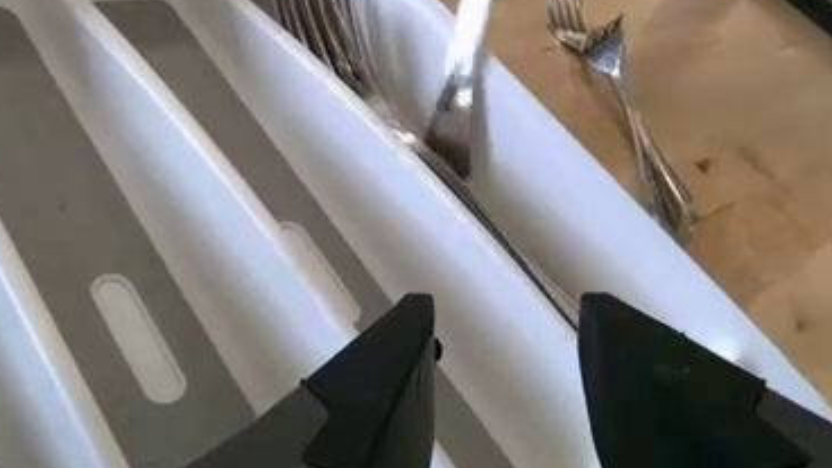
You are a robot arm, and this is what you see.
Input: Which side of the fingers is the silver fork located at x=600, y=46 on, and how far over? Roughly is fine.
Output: 85 mm right.
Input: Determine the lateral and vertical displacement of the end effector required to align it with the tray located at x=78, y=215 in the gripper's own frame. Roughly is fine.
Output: 121 mm left and 25 mm down.
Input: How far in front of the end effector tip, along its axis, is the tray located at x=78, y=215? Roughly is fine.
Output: 110 mm.
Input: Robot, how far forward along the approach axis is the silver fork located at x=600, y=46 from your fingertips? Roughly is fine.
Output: 355 mm.
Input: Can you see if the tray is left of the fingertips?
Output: Yes.
